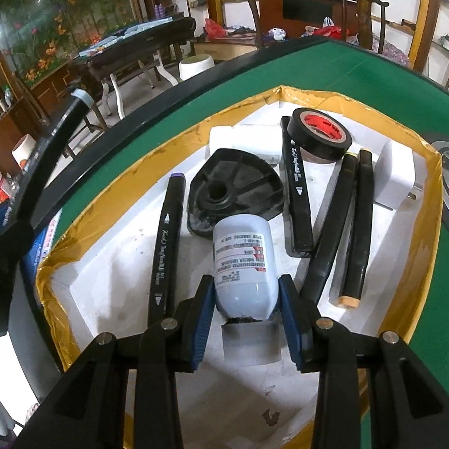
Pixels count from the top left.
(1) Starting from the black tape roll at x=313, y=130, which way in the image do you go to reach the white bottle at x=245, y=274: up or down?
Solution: Down
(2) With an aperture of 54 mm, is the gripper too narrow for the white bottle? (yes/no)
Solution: No
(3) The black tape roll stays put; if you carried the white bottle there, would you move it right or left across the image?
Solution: Right
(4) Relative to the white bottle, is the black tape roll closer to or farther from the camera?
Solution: Farther
